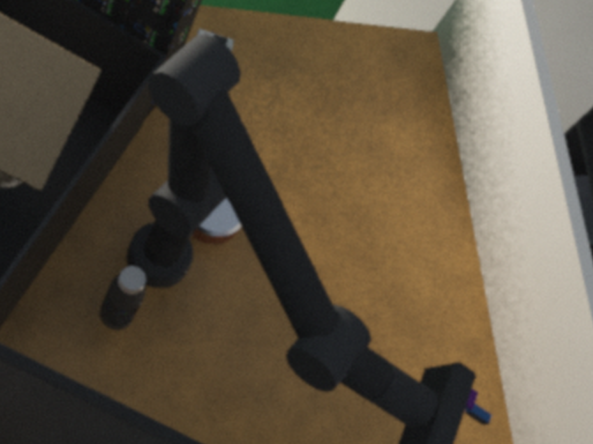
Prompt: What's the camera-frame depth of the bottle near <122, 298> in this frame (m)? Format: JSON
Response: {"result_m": 1.19}

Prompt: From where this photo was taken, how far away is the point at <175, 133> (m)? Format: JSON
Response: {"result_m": 1.05}

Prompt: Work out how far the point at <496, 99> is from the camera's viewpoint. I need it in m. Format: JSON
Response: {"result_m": 1.47}

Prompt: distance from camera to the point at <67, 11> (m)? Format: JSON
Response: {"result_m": 1.27}

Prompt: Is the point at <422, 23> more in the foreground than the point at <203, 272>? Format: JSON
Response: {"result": false}

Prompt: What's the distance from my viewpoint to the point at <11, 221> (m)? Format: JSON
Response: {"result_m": 1.28}

